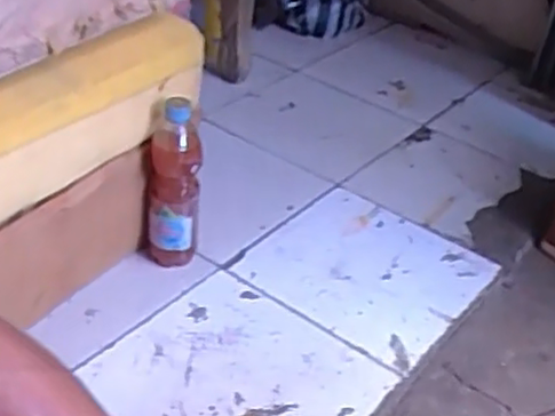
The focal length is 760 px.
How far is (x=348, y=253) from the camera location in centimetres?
109.7

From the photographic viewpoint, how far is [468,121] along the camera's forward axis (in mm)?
1446

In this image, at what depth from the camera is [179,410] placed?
825mm

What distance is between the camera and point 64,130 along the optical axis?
810 mm

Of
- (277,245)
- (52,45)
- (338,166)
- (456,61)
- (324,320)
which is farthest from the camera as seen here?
(456,61)

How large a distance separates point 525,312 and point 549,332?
46 millimetres

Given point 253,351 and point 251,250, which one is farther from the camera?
point 251,250

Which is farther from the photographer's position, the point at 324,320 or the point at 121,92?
the point at 324,320

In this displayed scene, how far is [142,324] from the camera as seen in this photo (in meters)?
0.930

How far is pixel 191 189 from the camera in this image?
0.963m

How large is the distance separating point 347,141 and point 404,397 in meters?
0.568

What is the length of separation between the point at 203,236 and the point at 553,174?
26.53 inches

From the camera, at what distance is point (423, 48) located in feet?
5.668

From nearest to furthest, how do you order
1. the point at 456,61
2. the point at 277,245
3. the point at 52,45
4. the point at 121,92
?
the point at 52,45 < the point at 121,92 < the point at 277,245 < the point at 456,61

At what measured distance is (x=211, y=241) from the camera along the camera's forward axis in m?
1.112

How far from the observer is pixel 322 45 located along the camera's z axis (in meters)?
1.703

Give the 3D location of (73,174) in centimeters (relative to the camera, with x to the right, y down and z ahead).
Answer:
(-22.7, -3.7, 84.5)

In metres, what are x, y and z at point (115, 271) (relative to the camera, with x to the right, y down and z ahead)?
(-0.216, 0.084, 1.000)

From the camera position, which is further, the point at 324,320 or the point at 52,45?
the point at 324,320

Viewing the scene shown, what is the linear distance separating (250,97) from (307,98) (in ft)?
0.363

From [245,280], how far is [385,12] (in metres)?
0.972

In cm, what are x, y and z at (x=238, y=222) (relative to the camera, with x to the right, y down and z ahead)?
(-5.8, 2.2, 113.2)

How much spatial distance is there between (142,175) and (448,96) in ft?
2.611
